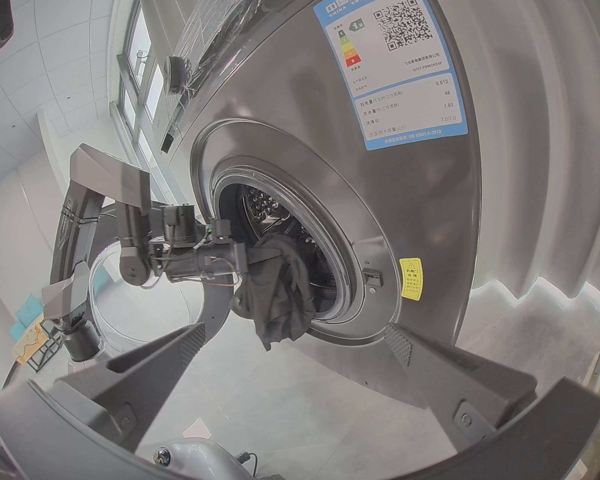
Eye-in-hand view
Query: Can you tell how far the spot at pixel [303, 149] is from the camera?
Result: In camera coordinates, the spot at pixel [303, 149] has a depth of 16.1 centimeters.
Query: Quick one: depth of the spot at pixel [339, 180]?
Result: The spot at pixel [339, 180] has a depth from the camera of 15.8 centimeters.
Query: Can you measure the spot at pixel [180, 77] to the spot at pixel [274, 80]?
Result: As the crow flies, the spot at pixel [180, 77] to the spot at pixel [274, 80] is 17.3 centimeters.
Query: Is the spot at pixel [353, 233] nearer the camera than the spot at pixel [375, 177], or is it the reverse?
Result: Of the spot at pixel [353, 233] and the spot at pixel [375, 177], nearest the camera position is the spot at pixel [375, 177].
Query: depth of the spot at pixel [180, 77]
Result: The distance from the camera to the spot at pixel [180, 77] is 18.3 centimeters.
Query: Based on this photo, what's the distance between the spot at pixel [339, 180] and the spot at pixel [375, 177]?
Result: In the real scene, the spot at pixel [339, 180] and the spot at pixel [375, 177] are separated by 3.3 centimeters, point to point.
